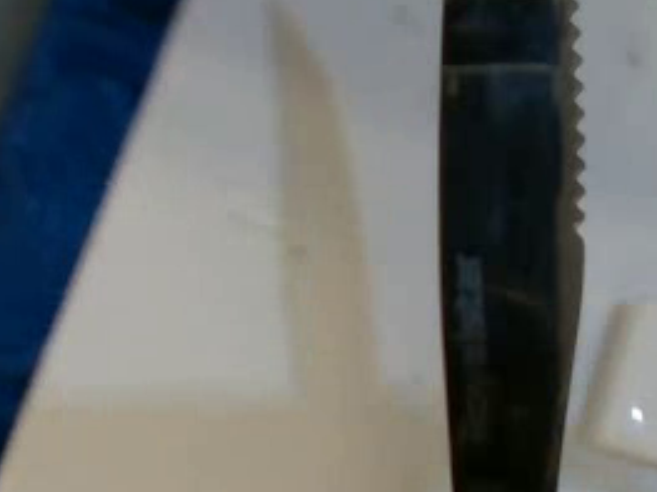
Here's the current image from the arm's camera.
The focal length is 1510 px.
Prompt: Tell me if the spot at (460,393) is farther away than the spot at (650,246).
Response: no

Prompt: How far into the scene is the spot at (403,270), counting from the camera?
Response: about 13 inches

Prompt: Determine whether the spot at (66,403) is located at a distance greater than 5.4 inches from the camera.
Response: yes

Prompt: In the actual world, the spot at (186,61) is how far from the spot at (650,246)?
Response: about 4 inches

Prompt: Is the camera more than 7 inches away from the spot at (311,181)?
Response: yes

